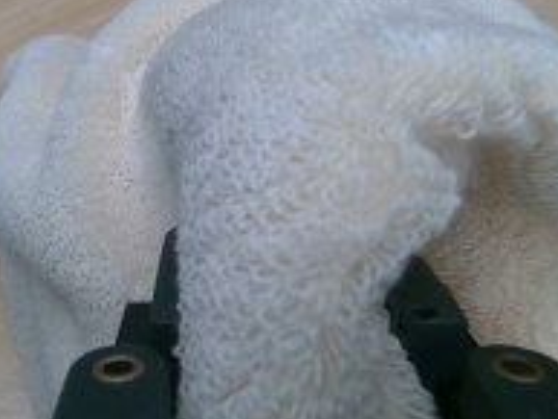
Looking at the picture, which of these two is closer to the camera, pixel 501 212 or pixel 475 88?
pixel 475 88

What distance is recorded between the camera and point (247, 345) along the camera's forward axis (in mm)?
74

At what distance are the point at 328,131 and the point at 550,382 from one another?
0.04 m

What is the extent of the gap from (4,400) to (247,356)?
27.1cm

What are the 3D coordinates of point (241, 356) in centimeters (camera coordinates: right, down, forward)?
(-0.5, 1.8, 7.4)

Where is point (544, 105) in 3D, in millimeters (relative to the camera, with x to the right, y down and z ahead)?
(37, -14, 92)

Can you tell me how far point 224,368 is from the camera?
74 mm

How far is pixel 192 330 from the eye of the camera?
3.06 inches

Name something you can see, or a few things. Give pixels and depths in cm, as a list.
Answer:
- towel [296,365]: 7.3 cm

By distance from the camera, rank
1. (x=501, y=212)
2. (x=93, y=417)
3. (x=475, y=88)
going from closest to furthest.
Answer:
(x=93, y=417) < (x=475, y=88) < (x=501, y=212)

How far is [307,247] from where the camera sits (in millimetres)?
78

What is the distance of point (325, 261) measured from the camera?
0.256ft

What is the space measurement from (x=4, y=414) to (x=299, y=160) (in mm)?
275

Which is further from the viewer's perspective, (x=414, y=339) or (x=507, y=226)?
(x=507, y=226)

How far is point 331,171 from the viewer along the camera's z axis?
0.267 ft

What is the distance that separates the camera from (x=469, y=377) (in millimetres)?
76

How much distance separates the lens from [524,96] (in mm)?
92
